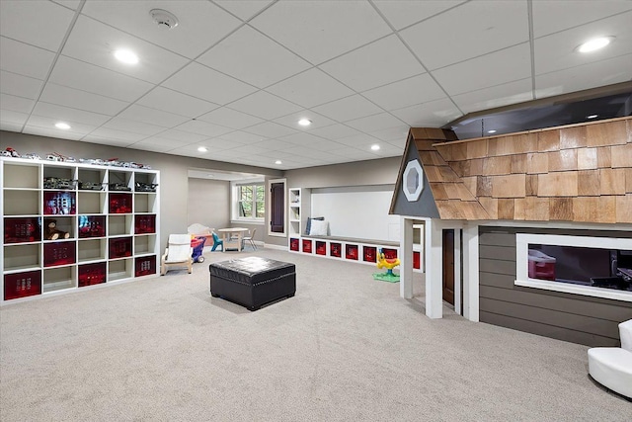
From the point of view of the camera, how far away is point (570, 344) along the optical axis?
9.36 ft

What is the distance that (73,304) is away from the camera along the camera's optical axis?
397 cm

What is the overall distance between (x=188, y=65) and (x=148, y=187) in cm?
396

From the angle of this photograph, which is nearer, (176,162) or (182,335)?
(182,335)

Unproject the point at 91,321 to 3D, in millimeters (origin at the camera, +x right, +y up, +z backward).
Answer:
(-2724, -1341, -3393)

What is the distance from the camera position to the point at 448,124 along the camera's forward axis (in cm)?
383

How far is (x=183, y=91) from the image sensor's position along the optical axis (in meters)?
2.81

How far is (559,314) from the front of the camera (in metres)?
2.95

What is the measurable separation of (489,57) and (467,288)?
261 centimetres

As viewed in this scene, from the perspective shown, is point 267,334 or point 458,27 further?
point 267,334

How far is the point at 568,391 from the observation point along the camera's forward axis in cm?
213

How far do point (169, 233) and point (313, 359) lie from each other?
489cm

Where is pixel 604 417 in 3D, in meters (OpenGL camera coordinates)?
(1.94, -1.38, -1.88)

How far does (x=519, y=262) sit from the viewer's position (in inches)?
125

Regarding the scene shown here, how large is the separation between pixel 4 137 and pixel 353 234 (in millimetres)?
6894

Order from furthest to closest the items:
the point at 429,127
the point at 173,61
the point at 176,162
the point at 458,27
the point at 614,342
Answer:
the point at 176,162 > the point at 429,127 > the point at 614,342 > the point at 173,61 > the point at 458,27

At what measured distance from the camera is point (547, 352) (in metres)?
2.71

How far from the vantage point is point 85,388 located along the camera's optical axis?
2.14 m

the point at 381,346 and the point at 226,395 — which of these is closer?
the point at 226,395

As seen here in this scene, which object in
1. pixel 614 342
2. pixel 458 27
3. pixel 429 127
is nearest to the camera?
pixel 458 27

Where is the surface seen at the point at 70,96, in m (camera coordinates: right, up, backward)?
(-2.59, 1.21, -2.95)

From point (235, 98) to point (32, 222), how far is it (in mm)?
4115

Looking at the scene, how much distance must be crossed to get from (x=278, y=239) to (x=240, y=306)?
5.14 meters
